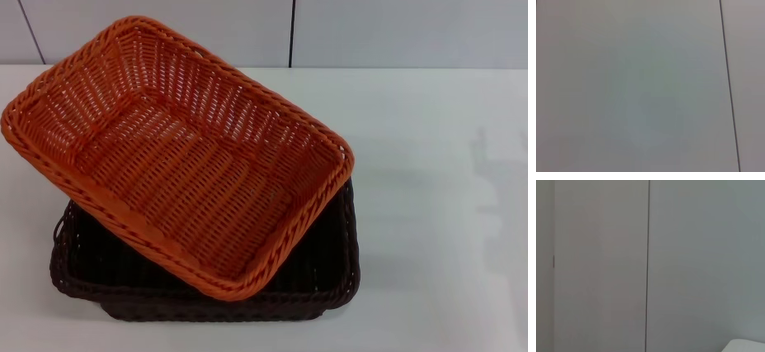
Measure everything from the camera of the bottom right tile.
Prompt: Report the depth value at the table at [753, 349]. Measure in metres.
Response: 0.47 metres

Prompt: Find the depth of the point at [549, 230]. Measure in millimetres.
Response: 789 millimetres

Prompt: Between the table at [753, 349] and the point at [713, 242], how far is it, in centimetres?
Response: 23 centimetres

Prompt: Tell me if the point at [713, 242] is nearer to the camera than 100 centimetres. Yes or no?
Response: yes

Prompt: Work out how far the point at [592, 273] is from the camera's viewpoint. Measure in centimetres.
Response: 72 centimetres

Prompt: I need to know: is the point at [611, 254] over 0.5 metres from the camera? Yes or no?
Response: yes

